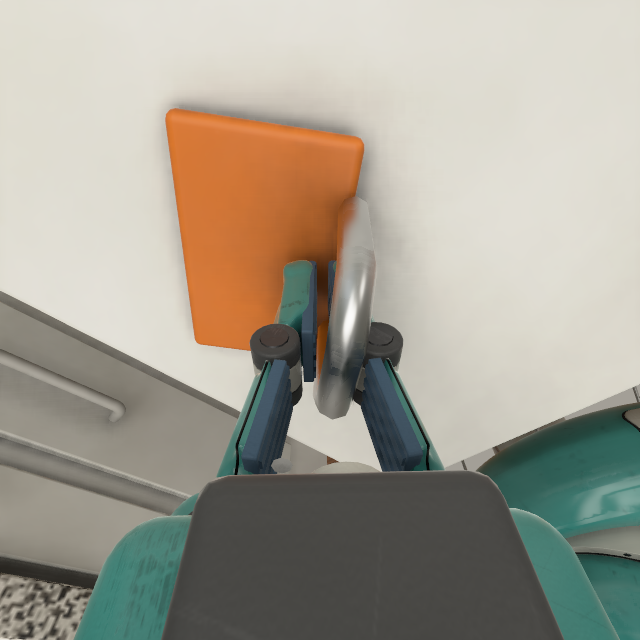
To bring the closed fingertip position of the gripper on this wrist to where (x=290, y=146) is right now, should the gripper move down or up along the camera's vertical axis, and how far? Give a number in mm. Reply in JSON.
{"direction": "up", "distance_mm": 54}

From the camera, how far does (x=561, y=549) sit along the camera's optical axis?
0.049 m

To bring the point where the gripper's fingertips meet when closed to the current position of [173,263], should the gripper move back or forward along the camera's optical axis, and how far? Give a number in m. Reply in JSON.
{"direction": "forward", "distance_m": 0.024}

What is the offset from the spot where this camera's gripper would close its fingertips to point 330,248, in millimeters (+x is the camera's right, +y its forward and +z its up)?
(3, 7, 24)

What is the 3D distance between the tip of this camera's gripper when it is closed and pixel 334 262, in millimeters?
18

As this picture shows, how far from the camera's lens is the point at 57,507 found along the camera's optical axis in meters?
0.432

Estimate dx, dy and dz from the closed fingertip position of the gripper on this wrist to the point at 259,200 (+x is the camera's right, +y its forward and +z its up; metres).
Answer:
(-0.024, -0.004, 0.040)

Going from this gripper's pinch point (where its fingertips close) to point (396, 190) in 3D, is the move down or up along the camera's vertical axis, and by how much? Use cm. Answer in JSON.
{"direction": "up", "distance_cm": 4.7}

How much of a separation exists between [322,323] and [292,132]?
0.271ft

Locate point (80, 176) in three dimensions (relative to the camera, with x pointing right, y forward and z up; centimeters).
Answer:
(-9.4, 13.5, 5.6)

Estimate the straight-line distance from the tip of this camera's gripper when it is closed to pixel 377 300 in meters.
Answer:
0.049

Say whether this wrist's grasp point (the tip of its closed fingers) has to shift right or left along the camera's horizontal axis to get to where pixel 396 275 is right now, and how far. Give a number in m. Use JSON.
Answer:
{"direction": "right", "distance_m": 0.036}

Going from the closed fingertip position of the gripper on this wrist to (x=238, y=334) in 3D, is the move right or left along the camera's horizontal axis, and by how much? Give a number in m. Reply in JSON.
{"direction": "left", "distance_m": 0.043}

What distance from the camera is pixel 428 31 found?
0.358ft

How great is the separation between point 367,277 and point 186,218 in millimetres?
84

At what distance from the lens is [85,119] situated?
0.403ft

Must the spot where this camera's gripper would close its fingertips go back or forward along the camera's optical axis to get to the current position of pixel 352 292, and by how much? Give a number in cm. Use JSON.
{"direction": "back", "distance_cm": 4.2}

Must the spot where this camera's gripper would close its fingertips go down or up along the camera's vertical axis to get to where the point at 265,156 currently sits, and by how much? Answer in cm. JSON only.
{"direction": "up", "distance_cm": 5.2}

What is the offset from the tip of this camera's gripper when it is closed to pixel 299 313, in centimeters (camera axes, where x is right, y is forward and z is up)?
(-0.8, -2.4, -0.4)
